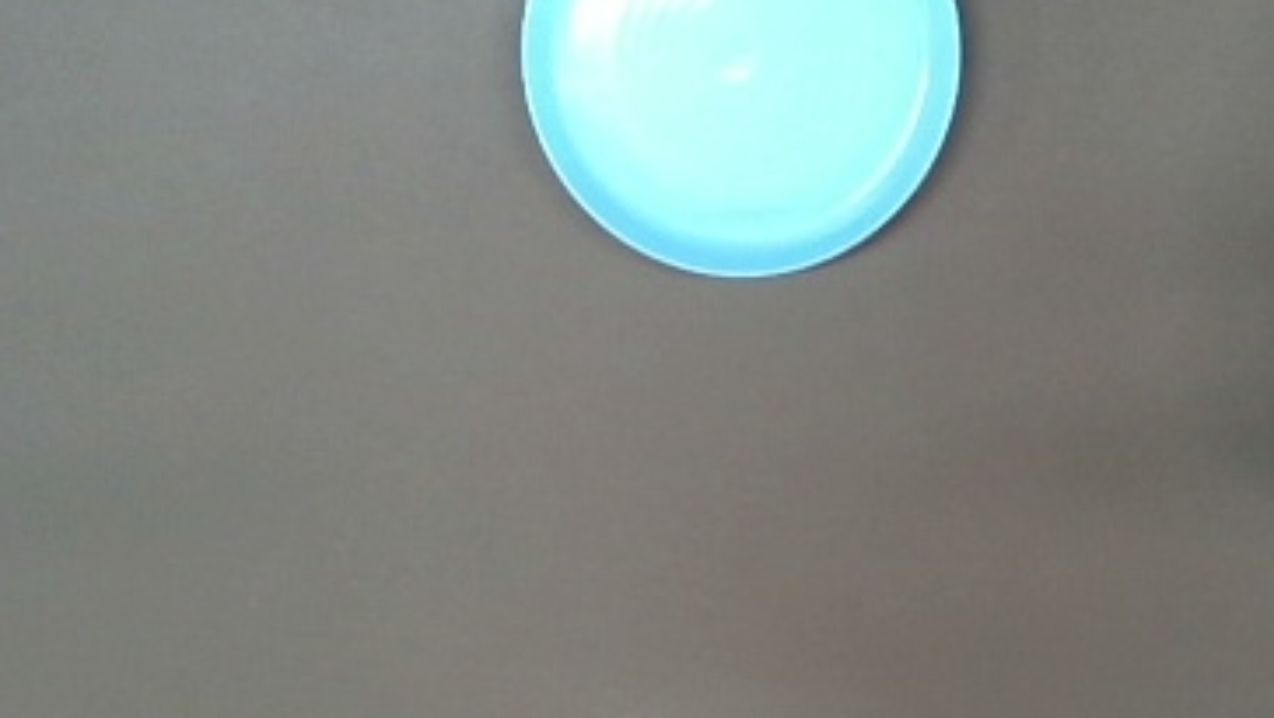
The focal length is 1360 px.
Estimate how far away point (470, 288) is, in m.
0.61
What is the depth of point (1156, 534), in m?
0.62
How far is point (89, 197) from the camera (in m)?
0.62
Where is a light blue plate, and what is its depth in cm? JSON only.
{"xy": [740, 8], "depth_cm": 57.7}
